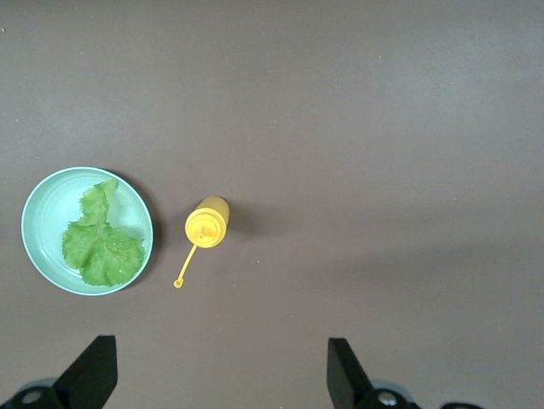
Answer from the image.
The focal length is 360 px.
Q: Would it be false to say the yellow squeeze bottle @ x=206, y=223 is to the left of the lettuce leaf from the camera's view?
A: yes
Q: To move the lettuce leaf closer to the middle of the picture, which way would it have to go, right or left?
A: right
